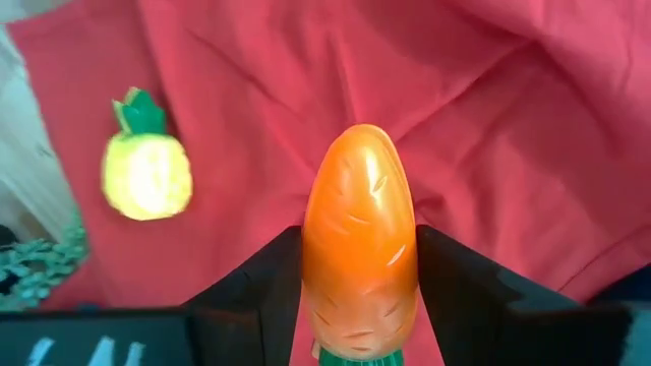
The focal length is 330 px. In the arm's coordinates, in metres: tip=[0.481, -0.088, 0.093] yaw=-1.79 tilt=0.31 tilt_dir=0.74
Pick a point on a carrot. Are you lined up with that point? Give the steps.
Carrot: at (358, 239)
Going straight down, the gripper lands at: (363, 239)
Offset right in the picture ≈ 0.001 m
Offset up in the picture ≈ 0.007 m
Picture right, in the arm's axes = (cos(yaw), sin(yaw)) = (cos(-1.79), sin(-1.79)) = (-0.217, -0.976)
Picture up, in the arm's axes = (-sin(yaw), cos(yaw)) = (0.976, -0.217)
Move = offset right × picture right + offset up × picture up = 0.001 × (-0.217, -0.976) + 0.007 × (0.976, -0.217) = (0.007, -0.002) m
New position = tip + move = (0.481, -0.088) + (0.007, -0.002) = (0.488, -0.090) m
Distance to move = √(0.007² + (-0.002)²) = 0.007 m
Lined up (within 0.02 m)? 0.007 < 0.02, so yes
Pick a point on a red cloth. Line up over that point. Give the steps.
Red cloth: at (530, 111)
Going straight down, the gripper lands at: (363, 239)
Offset right in the picture ≈ 0.070 m
Offset up in the picture ≈ 0.043 m
Picture right, in the arm's axes = (cos(yaw), sin(yaw)) = (cos(-1.79), sin(-1.79)) = (-0.217, -0.976)
Picture up, in the arm's axes = (-sin(yaw), cos(yaw)) = (0.976, -0.217)
Move = offset right × picture right + offset up × picture up = 0.070 × (-0.217, -0.976) + 0.043 × (0.976, -0.217) = (0.027, -0.078) m
New position = tip + move = (0.481, -0.088) + (0.027, -0.078) = (0.508, -0.166) m
Distance to move = √(0.027² + (-0.078)²) = 0.083 m
Already lined up (within 0.02 m)? 0.083 ≥ 0.02, so no
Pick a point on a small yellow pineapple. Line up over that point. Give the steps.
Small yellow pineapple: at (145, 174)
Going straight down, the gripper lands at: (363, 239)
Offset right in the picture ≈ -0.131 m
Offset up in the picture ≈ 0.009 m
Picture right, in the arm's axes = (cos(yaw), sin(yaw)) = (cos(-1.79), sin(-1.79)) = (-0.217, -0.976)
Picture up, in the arm's axes = (-sin(yaw), cos(yaw)) = (0.976, -0.217)
Move = offset right × picture right + offset up × picture up = -0.131 × (-0.217, -0.976) + 0.009 × (0.976, -0.217) = (0.037, 0.126) m
New position = tip + move = (0.481, -0.088) + (0.037, 0.126) = (0.518, 0.038) m
Distance to move = √(0.037² + 0.126²) = 0.131 m
Already lined up (within 0.02 m)? 0.131 ≥ 0.02, so no
